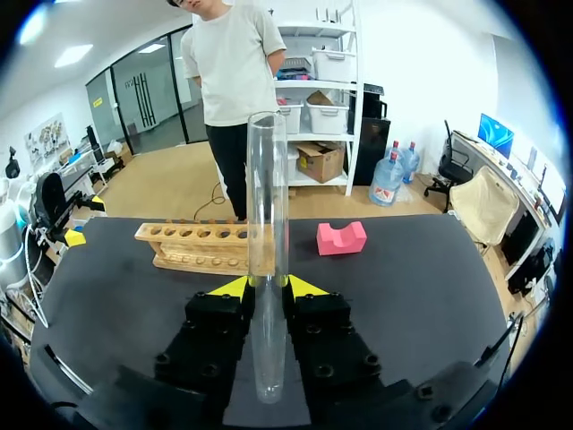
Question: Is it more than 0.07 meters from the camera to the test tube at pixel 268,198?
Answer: yes

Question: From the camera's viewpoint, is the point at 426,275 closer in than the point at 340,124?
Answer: yes

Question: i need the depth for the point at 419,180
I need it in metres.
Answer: 1.8 meters

